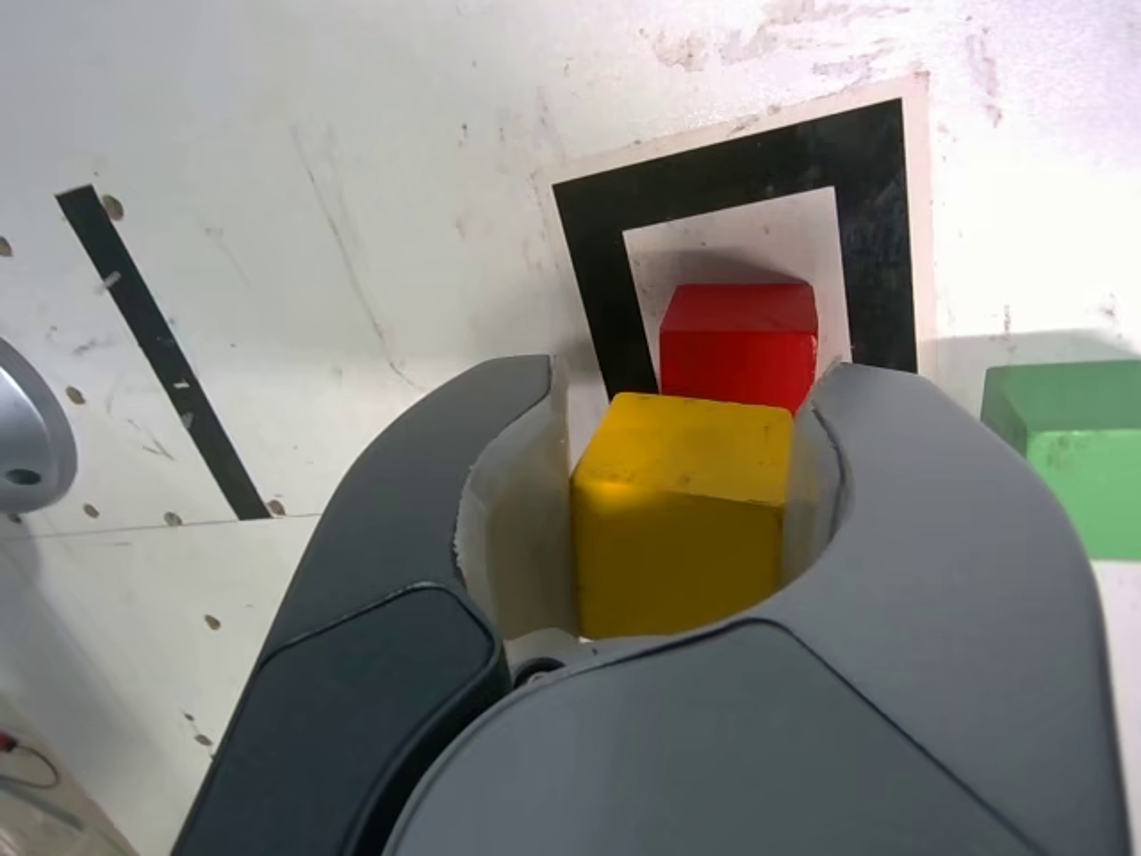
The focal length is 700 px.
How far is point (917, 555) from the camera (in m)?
0.067
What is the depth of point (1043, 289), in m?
0.191
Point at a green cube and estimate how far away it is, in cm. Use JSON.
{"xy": [1074, 436], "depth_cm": 17.1}
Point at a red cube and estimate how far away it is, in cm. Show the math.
Pixel: (738, 345)
Opposite edges: (658, 346), (817, 346)
Span in the image = 817 - 658 = 159 px
True span: about 4.0 cm
Depth = focal length * true span / span in the image = 700 * 4.0 / 159 = 17.6 cm
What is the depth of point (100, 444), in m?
0.322
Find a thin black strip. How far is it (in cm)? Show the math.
Pixel: (157, 348)
Opposite edges: (72, 191), (254, 518)
Span in the image = sqrt((254 - 72)^2 + (518 - 191)^2) = 374 px
True span: about 14.9 cm
Depth = focal length * true span / span in the image = 700 * 14.9 / 374 = 27.9 cm
